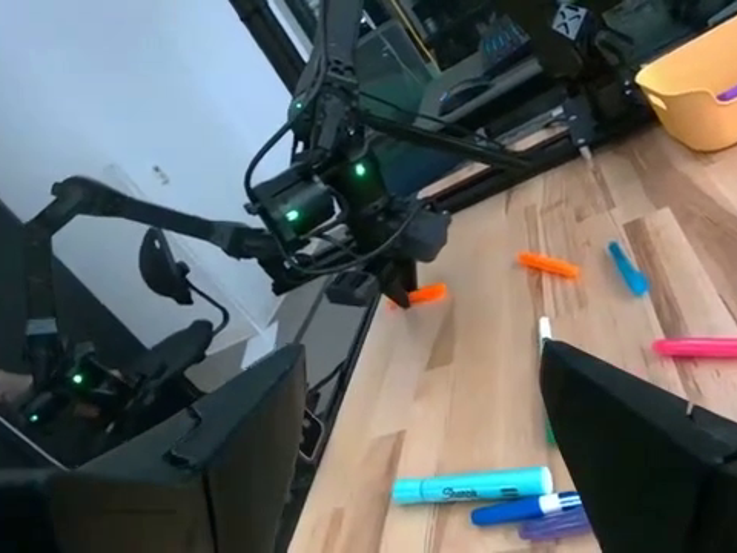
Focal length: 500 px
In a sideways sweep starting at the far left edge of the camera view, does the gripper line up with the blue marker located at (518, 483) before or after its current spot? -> after
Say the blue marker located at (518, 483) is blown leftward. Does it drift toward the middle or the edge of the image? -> the middle
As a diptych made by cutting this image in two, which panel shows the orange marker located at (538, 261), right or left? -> right
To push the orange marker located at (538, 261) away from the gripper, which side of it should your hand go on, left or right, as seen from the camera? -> left
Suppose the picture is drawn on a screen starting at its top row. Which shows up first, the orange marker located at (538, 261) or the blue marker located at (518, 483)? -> the orange marker
